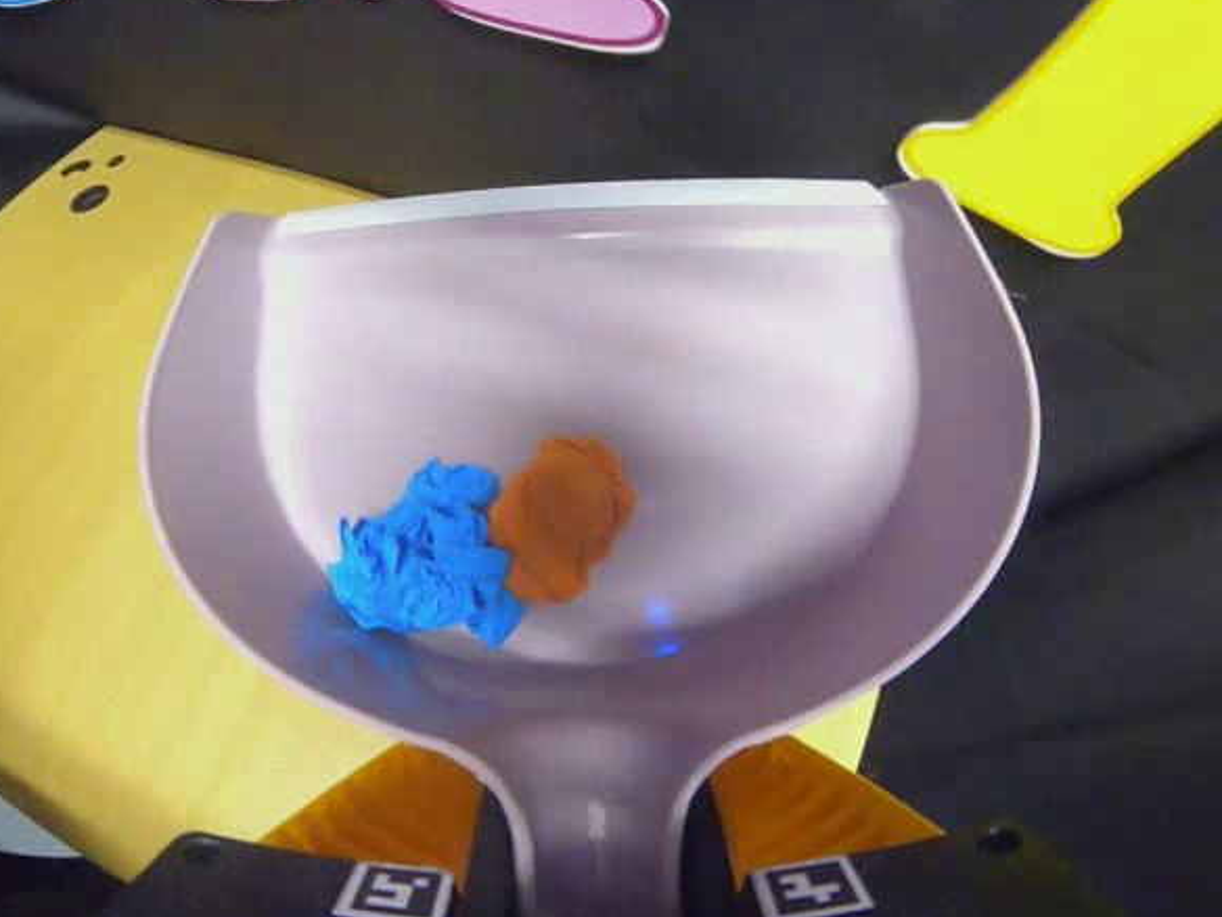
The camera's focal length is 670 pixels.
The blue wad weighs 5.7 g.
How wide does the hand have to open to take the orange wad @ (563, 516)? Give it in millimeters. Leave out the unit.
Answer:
31
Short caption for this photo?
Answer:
Crumpled wads in a dustpan
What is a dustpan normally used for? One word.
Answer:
Cleaning
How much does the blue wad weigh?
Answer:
The blue wad weighs 5.7 g.
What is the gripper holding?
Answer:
The dustpan's handle
